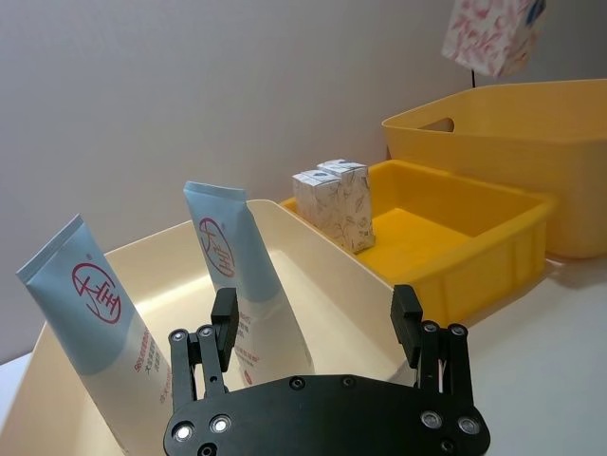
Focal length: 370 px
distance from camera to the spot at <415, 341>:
15 cm
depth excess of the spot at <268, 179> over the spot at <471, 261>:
22 cm
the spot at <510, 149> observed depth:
33 cm
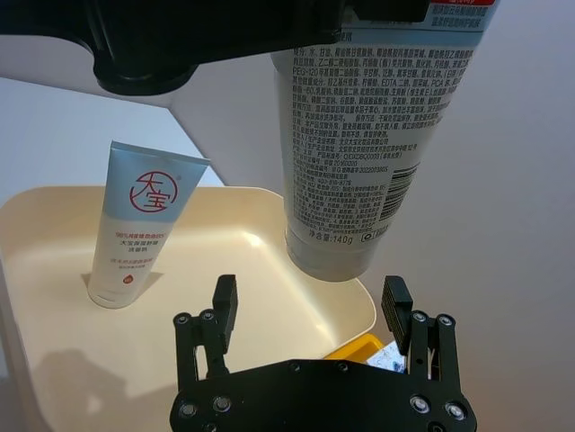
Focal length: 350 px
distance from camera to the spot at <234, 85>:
60 cm
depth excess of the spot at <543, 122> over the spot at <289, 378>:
20 cm
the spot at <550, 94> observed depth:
31 cm
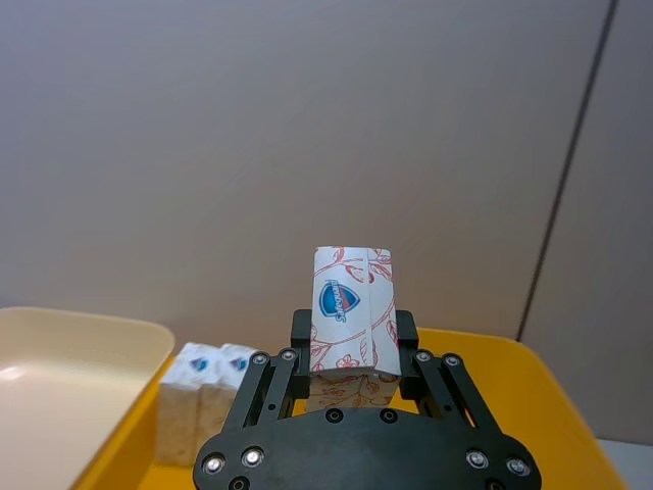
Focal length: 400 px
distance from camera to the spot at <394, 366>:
15 cm
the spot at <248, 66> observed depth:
36 cm
